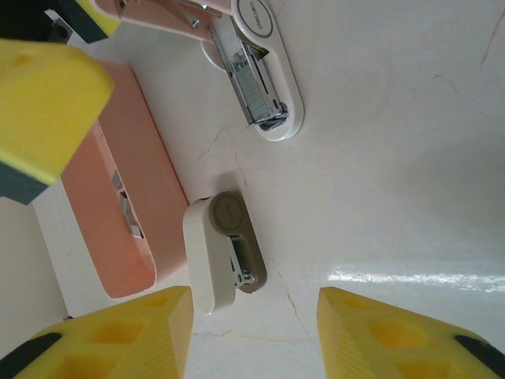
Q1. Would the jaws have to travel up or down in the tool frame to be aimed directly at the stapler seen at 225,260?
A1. down

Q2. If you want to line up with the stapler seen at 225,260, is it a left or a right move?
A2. left

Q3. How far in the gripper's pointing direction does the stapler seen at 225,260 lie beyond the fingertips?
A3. 7.0 centimeters

